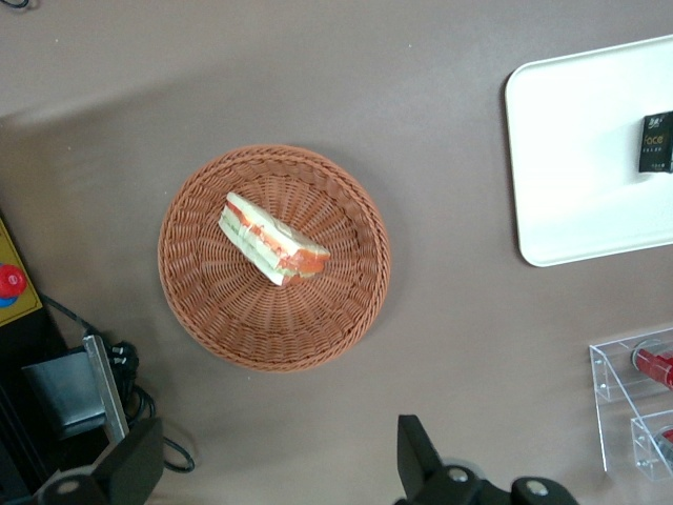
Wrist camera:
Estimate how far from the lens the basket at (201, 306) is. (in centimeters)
54.8 cm
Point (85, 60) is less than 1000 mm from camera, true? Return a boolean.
True
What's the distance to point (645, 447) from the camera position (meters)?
0.629 m
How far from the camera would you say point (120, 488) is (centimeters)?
11.2 cm
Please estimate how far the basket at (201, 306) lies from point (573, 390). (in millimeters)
561 mm
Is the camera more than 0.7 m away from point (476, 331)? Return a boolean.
False
